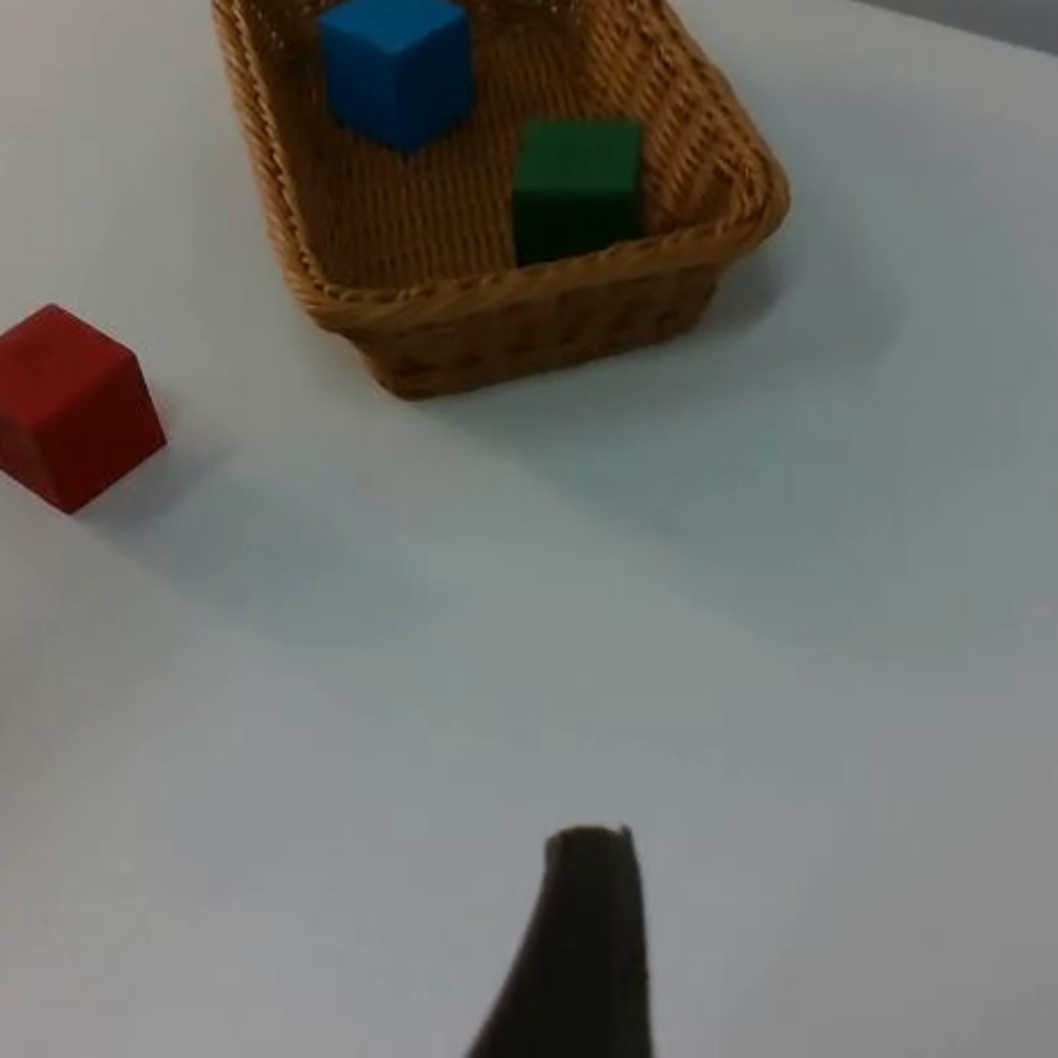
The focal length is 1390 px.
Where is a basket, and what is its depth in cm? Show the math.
Location: (393, 244)
Opposite edges: (263, 193), (725, 84)
Size in the image = sqrt((725 - 263)^2 + (193 - 84)^2) = 475 px
Physical size: about 19.5 cm
Distance = focal length * physical size / size in the image = 1390 * 19.5 / 475 = 57.1 cm
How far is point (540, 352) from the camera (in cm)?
55.4
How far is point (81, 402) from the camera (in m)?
0.506
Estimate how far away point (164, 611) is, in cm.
49.8
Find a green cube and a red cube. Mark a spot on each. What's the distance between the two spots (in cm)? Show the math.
Green cube: pixel (577, 184), depth: about 54.5 cm
Red cube: pixel (56, 398), depth: about 50.3 cm
Gap across the image: about 20.8 cm
Depth gap = 54.5 - 50.3 = 4.2 cm
Distance = sqrt(gap across the image^2 + depth gap^2) = sqrt(20.8^2 + 4.2^2) = 21.2 cm
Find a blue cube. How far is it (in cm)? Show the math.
Location: (393, 42)
Opposite edges: (326, 72), (472, 58)
Size in the image = sqrt((472 - 326)^2 + (72 - 58)^2) = 147 px
Physical size: about 6.8 cm
Distance = focal length * physical size / size in the image = 1390 * 6.8 / 147 = 64.3 cm
